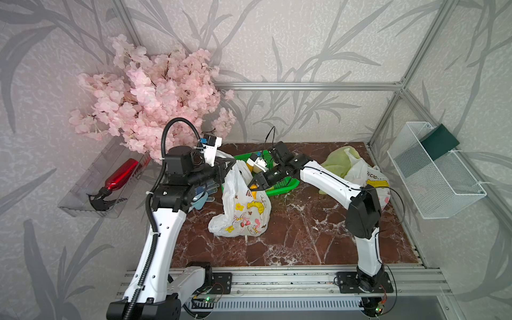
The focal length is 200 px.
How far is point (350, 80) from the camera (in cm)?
97.0
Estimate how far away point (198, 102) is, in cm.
70.7
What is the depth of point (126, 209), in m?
0.608
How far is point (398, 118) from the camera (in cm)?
103.5
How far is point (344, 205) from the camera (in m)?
0.539
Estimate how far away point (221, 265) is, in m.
0.795
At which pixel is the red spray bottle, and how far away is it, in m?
(100, 202), 0.597 m
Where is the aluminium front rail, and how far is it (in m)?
(410, 282), 0.764 m
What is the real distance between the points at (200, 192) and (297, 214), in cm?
49.0
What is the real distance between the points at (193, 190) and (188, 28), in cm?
68.1
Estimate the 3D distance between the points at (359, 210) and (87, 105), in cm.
85.5
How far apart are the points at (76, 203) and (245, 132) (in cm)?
81.9
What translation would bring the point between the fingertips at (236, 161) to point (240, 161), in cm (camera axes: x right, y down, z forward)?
0.2, 0.0, 7.2
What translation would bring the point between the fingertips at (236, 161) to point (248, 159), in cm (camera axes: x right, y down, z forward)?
3.2, -0.5, 8.8
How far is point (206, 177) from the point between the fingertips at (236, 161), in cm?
13.4
